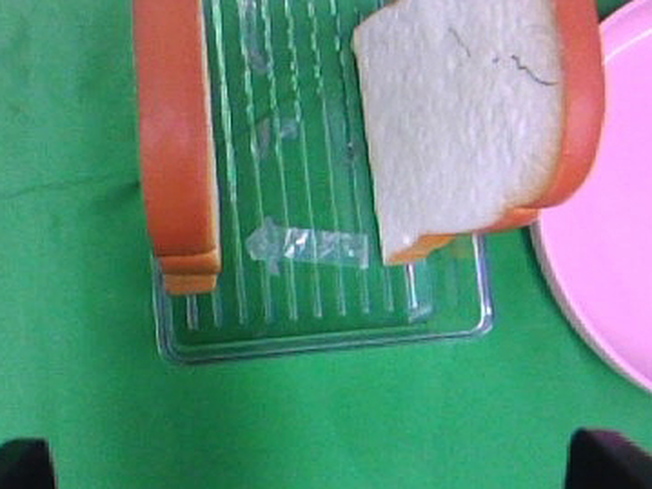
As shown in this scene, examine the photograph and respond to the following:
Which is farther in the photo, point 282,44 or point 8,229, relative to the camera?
point 282,44

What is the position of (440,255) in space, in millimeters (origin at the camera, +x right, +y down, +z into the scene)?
(50, 5, 391)

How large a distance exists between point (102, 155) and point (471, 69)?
15.9 cm

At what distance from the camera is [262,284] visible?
389 mm

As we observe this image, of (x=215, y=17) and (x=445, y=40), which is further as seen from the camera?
(x=215, y=17)

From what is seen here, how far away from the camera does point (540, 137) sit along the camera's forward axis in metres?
0.295

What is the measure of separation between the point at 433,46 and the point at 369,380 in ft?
0.479

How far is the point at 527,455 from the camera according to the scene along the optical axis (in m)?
0.410

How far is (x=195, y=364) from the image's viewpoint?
0.375 metres

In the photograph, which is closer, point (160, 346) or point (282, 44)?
point (160, 346)

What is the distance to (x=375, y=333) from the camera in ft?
1.303

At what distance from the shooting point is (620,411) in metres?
0.423

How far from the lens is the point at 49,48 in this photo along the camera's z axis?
38.2cm

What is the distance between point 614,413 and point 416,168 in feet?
0.522

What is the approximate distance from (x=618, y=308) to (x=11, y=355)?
27.2 cm

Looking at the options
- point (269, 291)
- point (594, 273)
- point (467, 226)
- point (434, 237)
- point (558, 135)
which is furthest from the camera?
point (594, 273)

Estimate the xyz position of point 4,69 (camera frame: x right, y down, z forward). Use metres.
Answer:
(-0.135, -0.073, 0.376)

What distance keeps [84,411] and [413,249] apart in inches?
6.01

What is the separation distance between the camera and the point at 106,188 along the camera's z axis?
0.379m

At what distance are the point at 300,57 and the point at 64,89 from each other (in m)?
0.105

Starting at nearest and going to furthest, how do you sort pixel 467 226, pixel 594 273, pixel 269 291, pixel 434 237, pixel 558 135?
pixel 558 135
pixel 467 226
pixel 434 237
pixel 269 291
pixel 594 273

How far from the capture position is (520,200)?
1.004ft

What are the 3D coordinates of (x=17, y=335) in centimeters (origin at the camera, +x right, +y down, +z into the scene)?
(-12.5, 3.7, 36.2)
